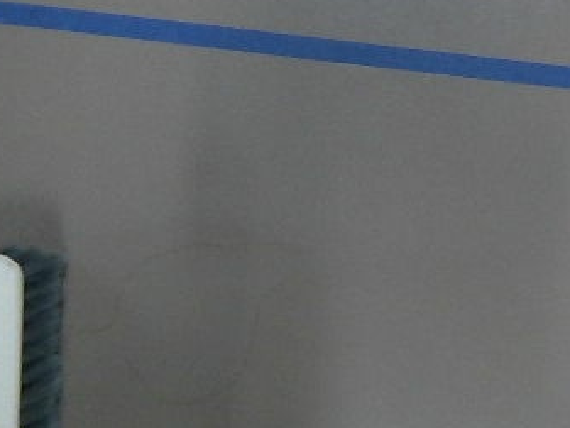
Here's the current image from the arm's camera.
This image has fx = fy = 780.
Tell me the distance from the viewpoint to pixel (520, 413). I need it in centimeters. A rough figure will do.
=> 33
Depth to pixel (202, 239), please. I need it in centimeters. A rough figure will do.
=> 35
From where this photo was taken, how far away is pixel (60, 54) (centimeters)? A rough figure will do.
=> 36
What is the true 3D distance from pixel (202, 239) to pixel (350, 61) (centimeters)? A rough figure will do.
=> 10
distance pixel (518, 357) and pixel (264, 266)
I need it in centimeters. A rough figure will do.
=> 12
